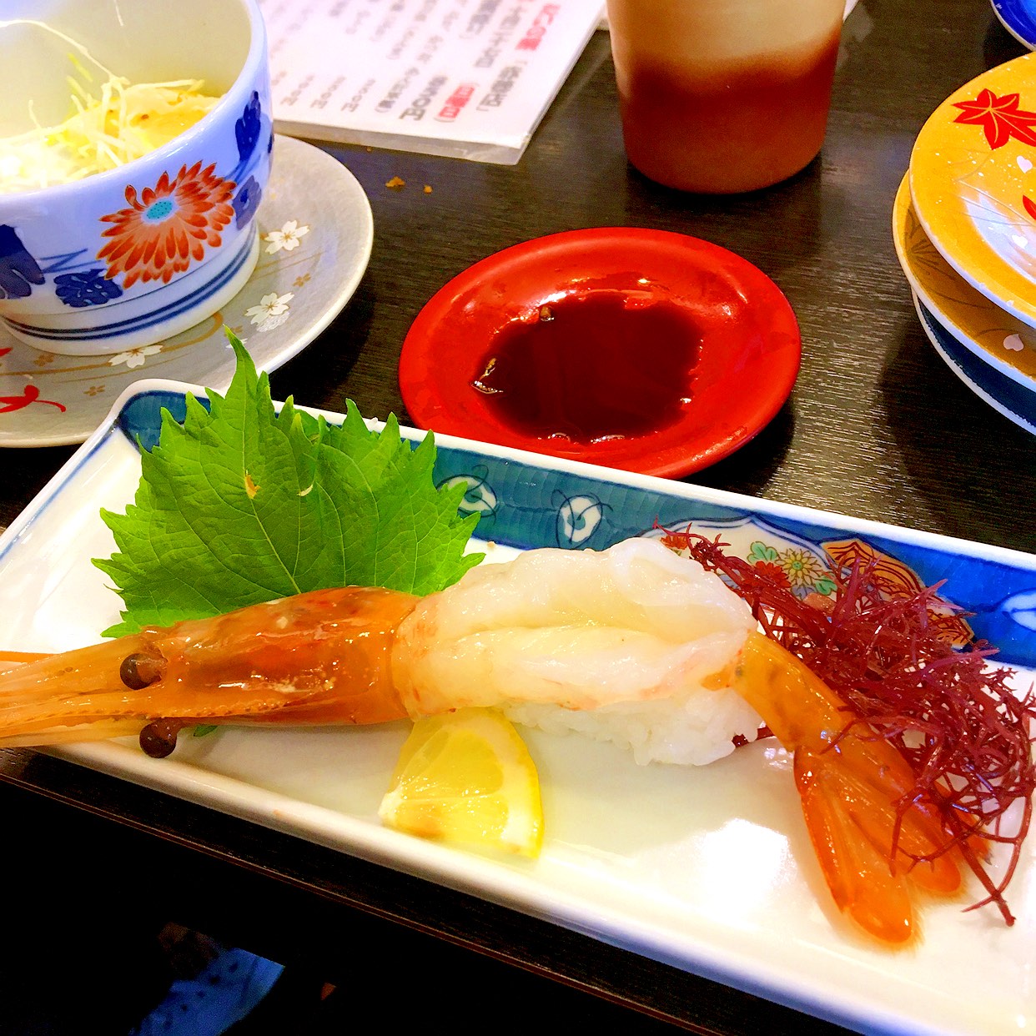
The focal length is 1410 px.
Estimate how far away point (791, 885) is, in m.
0.239
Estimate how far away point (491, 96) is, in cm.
41.9
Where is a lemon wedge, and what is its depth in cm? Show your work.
Pixel: (467, 783)
Endpoints: (399, 756), (542, 817)
Span in the image = √((542 - 399)² + (817 - 756)²) = 155 px
Physical span ≈ 2.8 cm
Distance = focal length × physical span / span in the image = 1410 × 2.8 / 155 = 25.5 cm
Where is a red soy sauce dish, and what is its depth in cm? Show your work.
Pixel: (604, 351)
Endpoints: (402, 354), (800, 348)
Span in the image = √((800 - 402)² + (354 - 348)²) = 398 px
Physical span ≈ 9.2 cm
Distance = focal length × physical span / span in the image = 1410 × 9.2 / 398 = 32.6 cm
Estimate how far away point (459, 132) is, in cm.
40.6
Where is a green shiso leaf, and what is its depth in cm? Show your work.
Pixel: (277, 509)
Endpoints: (106, 521), (460, 496)
Span in the image = √((460 - 106)² + (521 - 496)²) = 355 px
Physical span ≈ 7.0 cm
Distance = focal length × physical span / span in the image = 1410 × 7.0 / 355 = 27.8 cm
